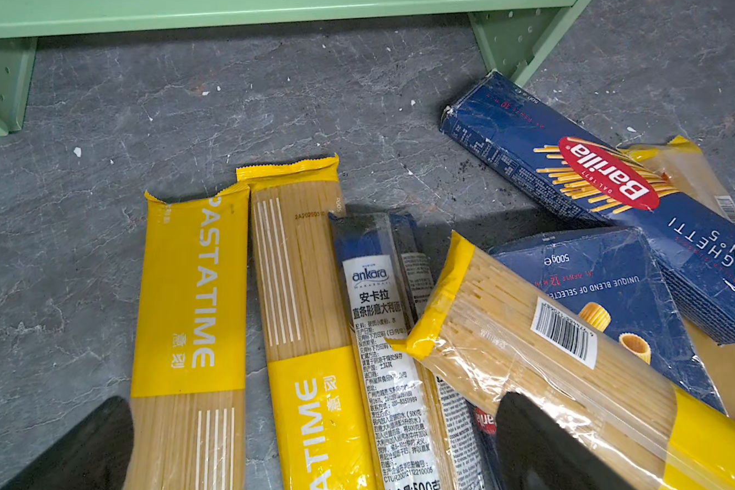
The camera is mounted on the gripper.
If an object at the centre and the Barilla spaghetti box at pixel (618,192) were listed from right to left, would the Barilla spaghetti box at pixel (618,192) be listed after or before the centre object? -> before
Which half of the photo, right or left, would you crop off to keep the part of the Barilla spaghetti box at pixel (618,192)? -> left
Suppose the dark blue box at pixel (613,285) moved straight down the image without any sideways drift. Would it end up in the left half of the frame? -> no
